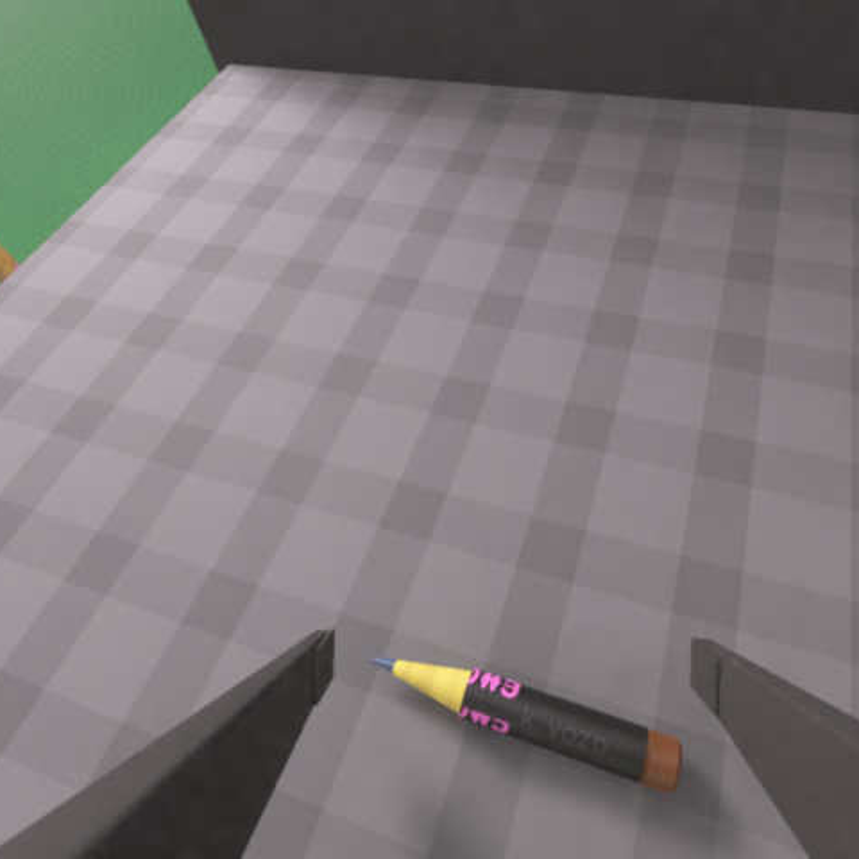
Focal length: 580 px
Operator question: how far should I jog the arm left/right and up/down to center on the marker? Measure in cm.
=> 1.0 cm to the right, 1.5 cm down
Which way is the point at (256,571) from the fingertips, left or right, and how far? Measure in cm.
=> 8.3 cm to the left
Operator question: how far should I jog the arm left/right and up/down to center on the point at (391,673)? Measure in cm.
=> 3.5 cm to the left, 1.3 cm down
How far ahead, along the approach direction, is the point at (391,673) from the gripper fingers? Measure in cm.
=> About 1.9 cm
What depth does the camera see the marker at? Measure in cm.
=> About 15.0 cm
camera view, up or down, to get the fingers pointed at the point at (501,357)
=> Up
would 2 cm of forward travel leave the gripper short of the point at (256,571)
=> Yes
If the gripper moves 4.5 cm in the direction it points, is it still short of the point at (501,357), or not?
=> Yes
